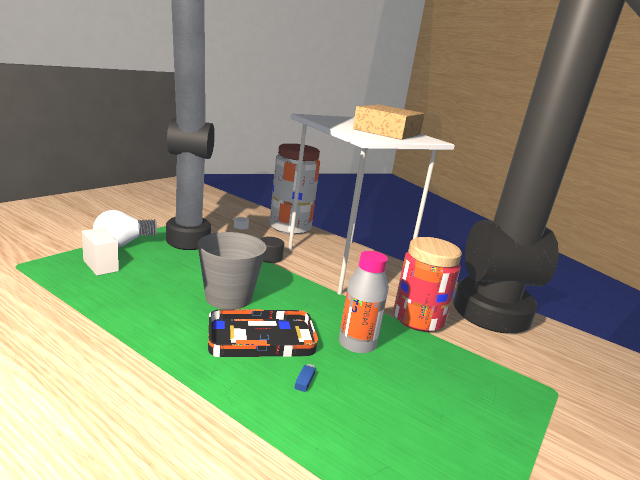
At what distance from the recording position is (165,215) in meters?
0.857

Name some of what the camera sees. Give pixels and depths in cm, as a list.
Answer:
- cup [230, 274]: 56.3 cm
- box [388, 121]: 62.0 cm
- jar [427, 284]: 57.3 cm

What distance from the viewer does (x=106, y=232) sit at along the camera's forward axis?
646 mm

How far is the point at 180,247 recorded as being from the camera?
727 millimetres

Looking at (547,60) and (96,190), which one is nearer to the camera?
(547,60)

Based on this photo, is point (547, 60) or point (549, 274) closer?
point (547, 60)

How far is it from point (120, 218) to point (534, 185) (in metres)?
0.556

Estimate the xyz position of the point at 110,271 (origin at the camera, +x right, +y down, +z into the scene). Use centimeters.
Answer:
(-27.9, 4.2, 63.5)

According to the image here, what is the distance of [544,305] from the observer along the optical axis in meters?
2.224

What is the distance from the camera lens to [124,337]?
0.512m

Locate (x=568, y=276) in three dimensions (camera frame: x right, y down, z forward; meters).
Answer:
(1.353, 0.199, 2.597)

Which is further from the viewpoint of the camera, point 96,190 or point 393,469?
point 96,190

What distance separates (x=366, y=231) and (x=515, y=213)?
224.2 cm

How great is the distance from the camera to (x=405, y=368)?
527 millimetres

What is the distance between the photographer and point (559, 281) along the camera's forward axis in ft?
8.252

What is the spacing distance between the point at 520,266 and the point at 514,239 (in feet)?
0.114

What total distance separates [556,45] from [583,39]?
0.027 m

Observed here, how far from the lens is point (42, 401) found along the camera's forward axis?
414 mm
